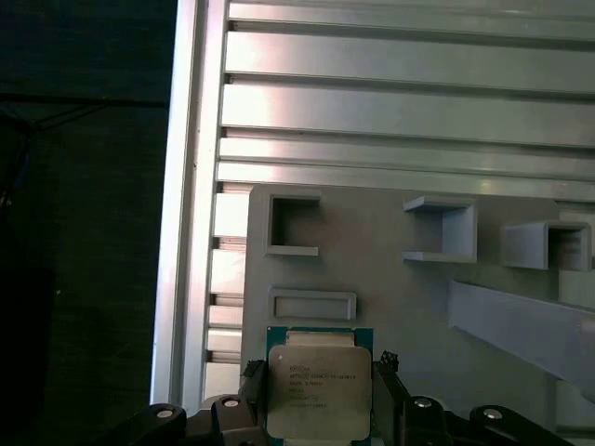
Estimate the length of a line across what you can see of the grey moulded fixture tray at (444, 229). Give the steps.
Physical span ≈ 3.9 cm
Edges: (439, 261), (440, 196)
Span in pixels = √((440 - 439)² + (261 - 196)²) = 65 px
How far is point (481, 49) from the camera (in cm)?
26.7
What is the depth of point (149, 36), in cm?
112.5
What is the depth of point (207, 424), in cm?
10.7
